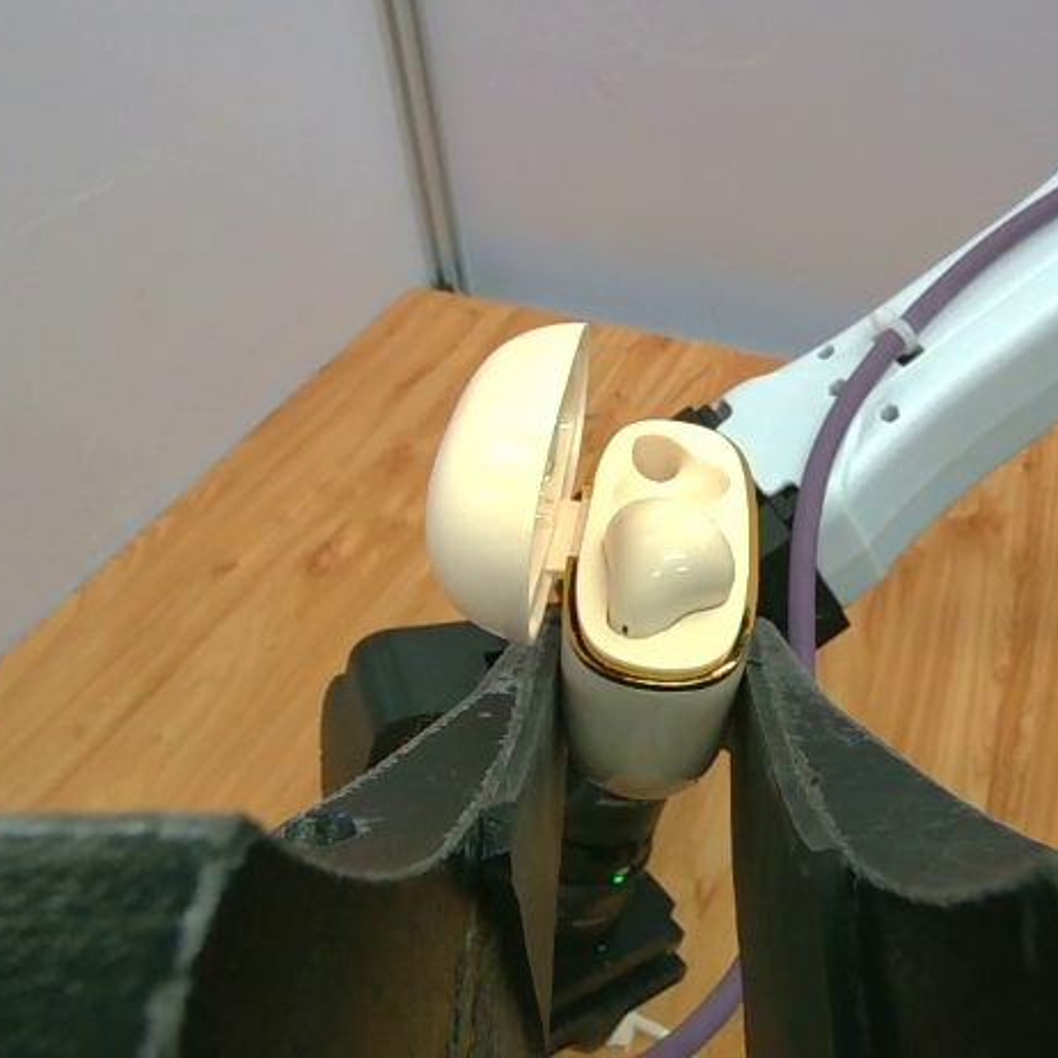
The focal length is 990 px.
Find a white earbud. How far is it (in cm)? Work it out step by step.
Location: (669, 555)
Opposite edges: (607, 570), (735, 562)
Apparent size = √((735 - 607)² + (570 - 562)²) = 128 px
True size ≈ 1.5 cm
Distance = focal length × true size / apparent size = 990 × 1.5 / 128 = 11.6 cm
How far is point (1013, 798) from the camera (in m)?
0.572
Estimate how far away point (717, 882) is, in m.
0.040
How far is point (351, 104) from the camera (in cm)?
86.7
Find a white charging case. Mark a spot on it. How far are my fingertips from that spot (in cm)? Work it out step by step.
Where the fingertips would meet: at (654, 633), depth ≈ 14.9 cm
White charging case: at (514, 520), depth ≈ 10.3 cm
Forward = object depth - fingertip depth = 10.3 - 14.9 = -4.6 cm
Right of the fingertips ≈ -1.4 cm
Down from the fingertips ≈ -1.7 cm
Total distance = √(forward² + right² + down²) = √((-4.6)² + (-1.4)² + (-1.7)²) = 5.1 cm
